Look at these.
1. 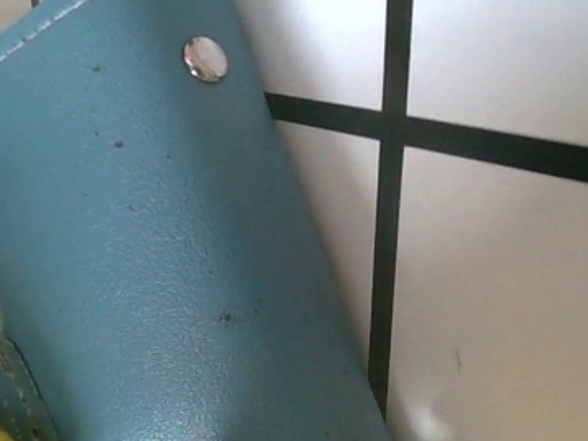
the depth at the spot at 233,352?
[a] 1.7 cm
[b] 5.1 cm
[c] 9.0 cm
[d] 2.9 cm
c

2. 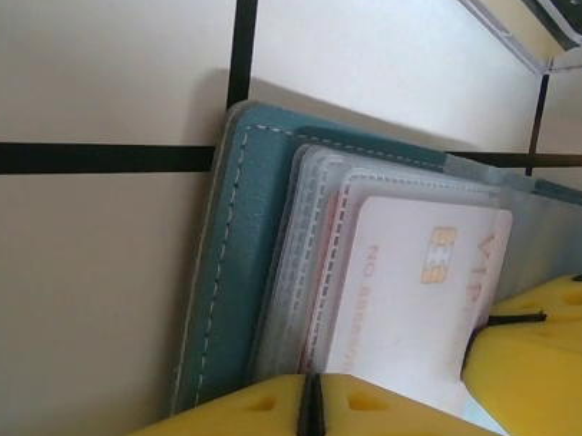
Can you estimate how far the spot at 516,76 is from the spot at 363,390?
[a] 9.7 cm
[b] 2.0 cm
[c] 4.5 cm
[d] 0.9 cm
a

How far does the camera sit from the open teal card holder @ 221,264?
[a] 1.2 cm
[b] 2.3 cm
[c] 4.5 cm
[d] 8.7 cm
d

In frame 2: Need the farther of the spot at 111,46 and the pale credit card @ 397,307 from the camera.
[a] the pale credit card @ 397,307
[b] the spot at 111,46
a

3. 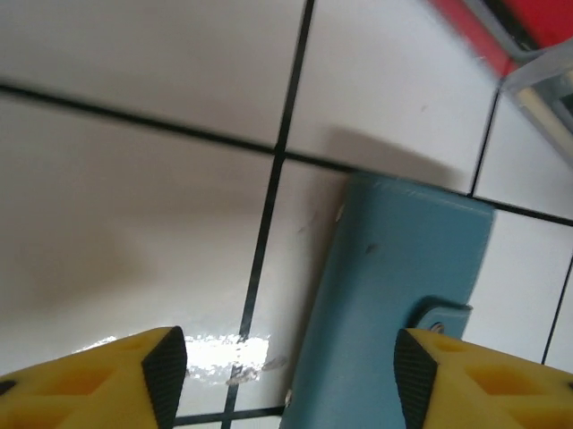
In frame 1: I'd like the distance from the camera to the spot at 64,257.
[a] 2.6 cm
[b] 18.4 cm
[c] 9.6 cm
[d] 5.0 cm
c

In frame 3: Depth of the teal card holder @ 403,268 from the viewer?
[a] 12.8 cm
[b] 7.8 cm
a

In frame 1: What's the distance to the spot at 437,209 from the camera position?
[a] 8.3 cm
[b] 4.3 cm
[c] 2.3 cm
a

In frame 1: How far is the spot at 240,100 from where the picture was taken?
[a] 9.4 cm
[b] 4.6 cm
a

